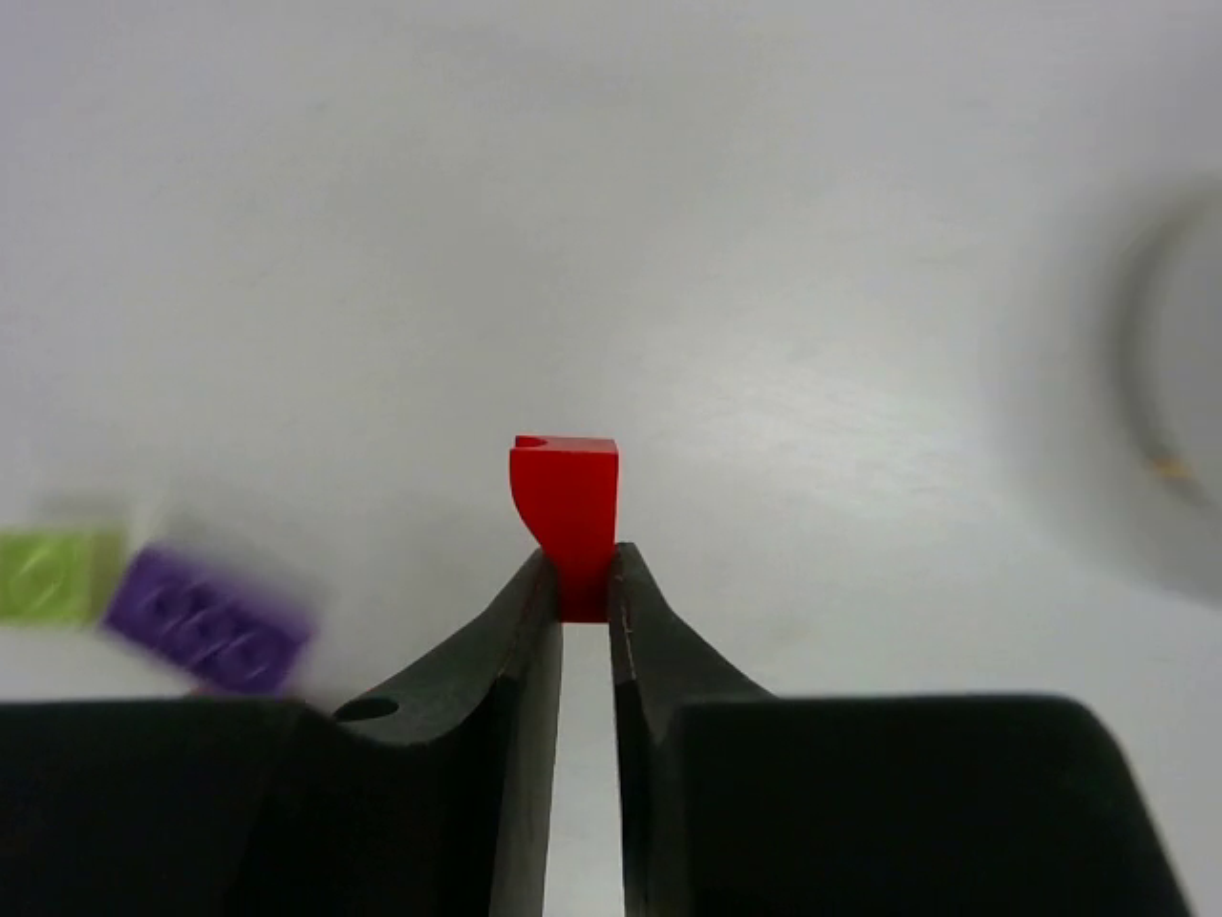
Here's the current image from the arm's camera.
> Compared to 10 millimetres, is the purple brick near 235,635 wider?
Yes
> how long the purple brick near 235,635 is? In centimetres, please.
6.1 centimetres or so.
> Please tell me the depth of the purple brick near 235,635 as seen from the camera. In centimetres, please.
Approximately 23.7 centimetres.
